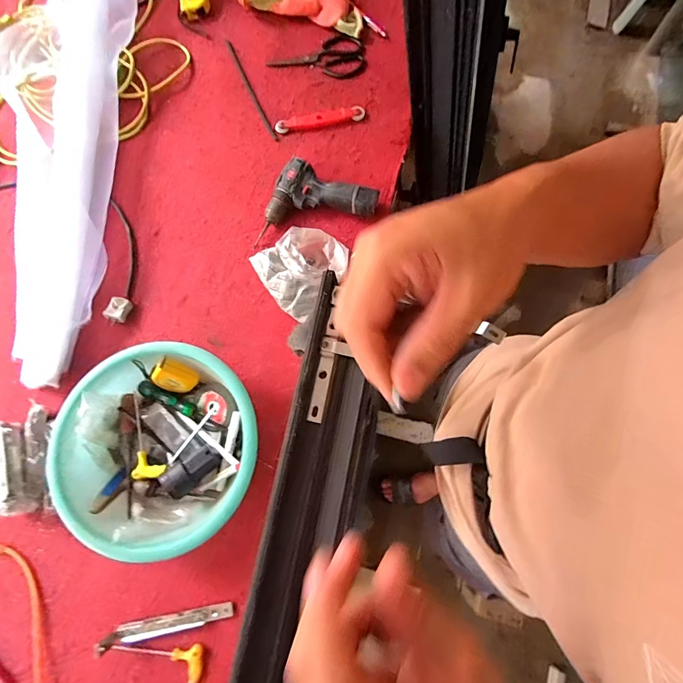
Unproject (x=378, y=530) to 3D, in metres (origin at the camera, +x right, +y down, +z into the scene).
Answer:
(0.137, 0.694, 1.361)

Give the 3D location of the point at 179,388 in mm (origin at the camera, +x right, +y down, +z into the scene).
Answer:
(-284, 83, 651)

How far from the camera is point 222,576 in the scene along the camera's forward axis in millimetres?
615

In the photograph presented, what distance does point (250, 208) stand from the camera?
0.781 m

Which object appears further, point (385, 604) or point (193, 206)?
point (193, 206)

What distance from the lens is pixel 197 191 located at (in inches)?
31.56

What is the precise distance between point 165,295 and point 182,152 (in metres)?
0.345

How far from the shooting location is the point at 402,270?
201 millimetres

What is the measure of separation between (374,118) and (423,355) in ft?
2.573

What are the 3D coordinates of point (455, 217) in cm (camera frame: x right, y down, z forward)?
(6.2, -6.7, 20.1)

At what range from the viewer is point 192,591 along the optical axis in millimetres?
609

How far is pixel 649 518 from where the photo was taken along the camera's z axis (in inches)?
8.62

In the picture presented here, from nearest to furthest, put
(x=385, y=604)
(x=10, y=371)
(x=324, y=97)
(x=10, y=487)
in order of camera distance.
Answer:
(x=385, y=604)
(x=10, y=487)
(x=10, y=371)
(x=324, y=97)

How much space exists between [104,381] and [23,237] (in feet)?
1.224

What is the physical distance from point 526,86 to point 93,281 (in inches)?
87.79

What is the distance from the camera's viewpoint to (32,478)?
64.0 cm

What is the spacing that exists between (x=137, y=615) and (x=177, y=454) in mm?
261

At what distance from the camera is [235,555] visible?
61.9 centimetres

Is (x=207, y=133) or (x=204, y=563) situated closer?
(x=204, y=563)

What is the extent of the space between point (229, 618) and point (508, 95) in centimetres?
237.0

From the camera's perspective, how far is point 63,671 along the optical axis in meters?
0.585

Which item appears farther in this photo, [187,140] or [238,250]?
[187,140]

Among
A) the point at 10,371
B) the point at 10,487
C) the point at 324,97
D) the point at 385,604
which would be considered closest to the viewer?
the point at 385,604
